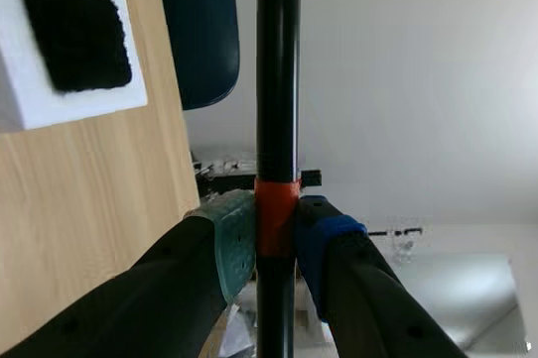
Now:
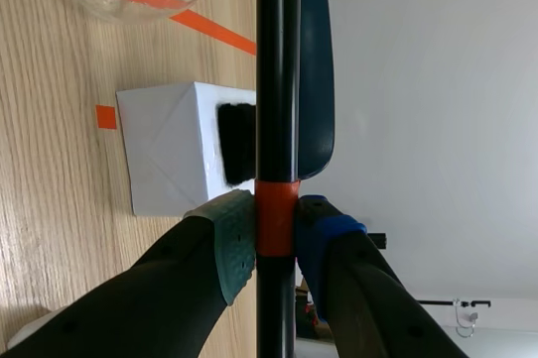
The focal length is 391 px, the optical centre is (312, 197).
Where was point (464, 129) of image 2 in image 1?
[393, 55]
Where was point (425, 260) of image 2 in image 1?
[361, 193]
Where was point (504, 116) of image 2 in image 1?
[433, 40]
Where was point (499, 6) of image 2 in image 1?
out of view
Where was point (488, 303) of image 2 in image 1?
[420, 231]
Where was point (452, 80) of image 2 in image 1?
[379, 0]
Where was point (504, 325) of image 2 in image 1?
[436, 251]
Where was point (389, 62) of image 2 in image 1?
out of view
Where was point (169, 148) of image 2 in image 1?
out of view
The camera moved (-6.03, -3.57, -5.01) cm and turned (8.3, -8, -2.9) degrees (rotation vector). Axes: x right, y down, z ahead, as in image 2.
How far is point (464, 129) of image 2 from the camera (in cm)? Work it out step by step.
Same point in image 1: (393, 55)
Lens distortion: small
Corrected for the turn = (393, 55) rotated by (-8.3, 8, 2.9) degrees = (453, 118)
Disparity in x = 453 - 464 = -11 px
Pixels from centre = 453 - 312 = 141 px
Depth = (focal length × move right - pixels from centre × move ahead) / disparity = (391 × (-6.03) - 141 × (-5.01)) / (-11) = (-2357.73 - (-706.41)) / (-11) = -1651.32 / (-11) = 150.1 cm
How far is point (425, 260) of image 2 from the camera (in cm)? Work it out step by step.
Same point in image 1: (361, 193)
Lens distortion: small
Corrected for the turn = (361, 193) rotated by (-8.3, 8, 2.9) degrees = (417, 255)
Disparity in x = 417 - 425 = -8 px, too small to triangulate
Depth by eye ≈ 212.2 cm
